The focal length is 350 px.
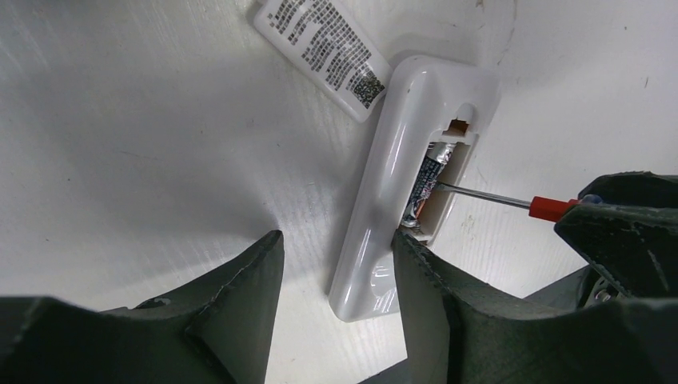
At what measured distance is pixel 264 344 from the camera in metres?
0.110

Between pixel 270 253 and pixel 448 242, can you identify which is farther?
pixel 448 242

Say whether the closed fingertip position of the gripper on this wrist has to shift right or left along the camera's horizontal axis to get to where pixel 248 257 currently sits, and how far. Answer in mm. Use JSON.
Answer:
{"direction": "left", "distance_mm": 28}

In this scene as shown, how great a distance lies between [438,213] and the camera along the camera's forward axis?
0.484 ft

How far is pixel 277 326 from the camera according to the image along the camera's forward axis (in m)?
0.181

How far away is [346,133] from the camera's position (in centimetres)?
13.5

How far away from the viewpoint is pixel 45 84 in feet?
0.294

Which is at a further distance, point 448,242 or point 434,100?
point 448,242

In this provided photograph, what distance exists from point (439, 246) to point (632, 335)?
0.173 meters

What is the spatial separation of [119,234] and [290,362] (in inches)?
5.06

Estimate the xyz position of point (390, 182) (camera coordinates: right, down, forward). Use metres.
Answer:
(0.017, -0.005, 0.129)

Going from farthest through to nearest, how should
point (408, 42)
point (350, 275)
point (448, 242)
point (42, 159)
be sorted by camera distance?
point (448, 242), point (350, 275), point (408, 42), point (42, 159)

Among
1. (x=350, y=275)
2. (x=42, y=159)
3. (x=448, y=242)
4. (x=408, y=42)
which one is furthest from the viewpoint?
(x=448, y=242)

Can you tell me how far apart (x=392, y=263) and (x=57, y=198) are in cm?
12.3

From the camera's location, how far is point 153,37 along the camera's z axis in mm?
93

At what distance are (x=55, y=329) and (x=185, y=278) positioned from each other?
11.3 centimetres

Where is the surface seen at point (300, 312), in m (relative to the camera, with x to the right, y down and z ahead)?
(-0.023, 0.061, 0.183)

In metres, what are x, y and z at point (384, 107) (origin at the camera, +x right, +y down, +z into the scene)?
(0.015, -0.031, 0.124)

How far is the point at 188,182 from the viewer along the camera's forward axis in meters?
0.120

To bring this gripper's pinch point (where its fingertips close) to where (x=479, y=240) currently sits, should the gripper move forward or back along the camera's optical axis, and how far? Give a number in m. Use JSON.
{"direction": "forward", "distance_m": 0.067}

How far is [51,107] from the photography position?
0.093 metres

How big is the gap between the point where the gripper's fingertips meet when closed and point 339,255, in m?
0.024

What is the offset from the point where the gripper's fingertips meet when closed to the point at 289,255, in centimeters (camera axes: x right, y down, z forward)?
(-2.3, 0.9, 0.8)

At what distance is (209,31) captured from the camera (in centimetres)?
9.7

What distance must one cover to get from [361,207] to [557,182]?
15.1 cm

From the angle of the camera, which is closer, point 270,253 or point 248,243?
point 270,253

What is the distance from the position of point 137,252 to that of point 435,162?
0.115 m
